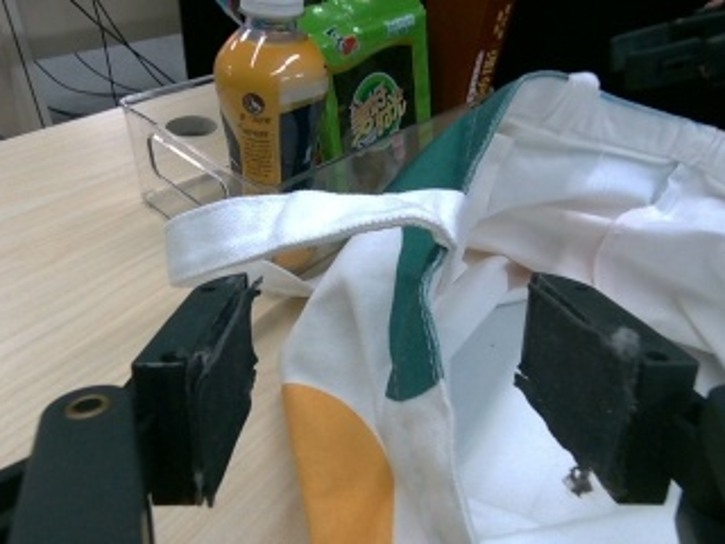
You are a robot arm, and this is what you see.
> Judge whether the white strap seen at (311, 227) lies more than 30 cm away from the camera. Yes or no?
no
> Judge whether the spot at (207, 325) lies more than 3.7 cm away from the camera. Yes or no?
yes
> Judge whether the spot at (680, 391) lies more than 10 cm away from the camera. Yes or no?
no
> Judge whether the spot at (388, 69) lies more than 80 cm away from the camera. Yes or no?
no
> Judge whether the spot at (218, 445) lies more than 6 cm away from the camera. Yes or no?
yes
